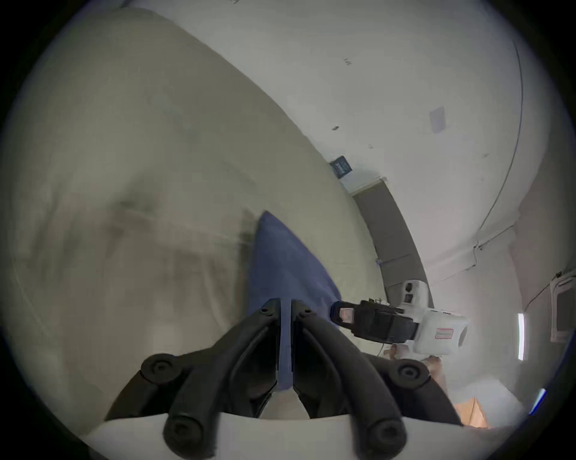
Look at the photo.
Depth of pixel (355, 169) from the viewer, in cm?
That's 122.0cm.
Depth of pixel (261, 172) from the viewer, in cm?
That's 31.1cm.
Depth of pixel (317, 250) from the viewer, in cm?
That's 37.9cm.
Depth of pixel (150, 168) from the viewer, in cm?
That's 13.2cm.
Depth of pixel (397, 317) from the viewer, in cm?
That's 15.1cm.
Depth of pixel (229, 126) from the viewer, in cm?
That's 27.9cm.
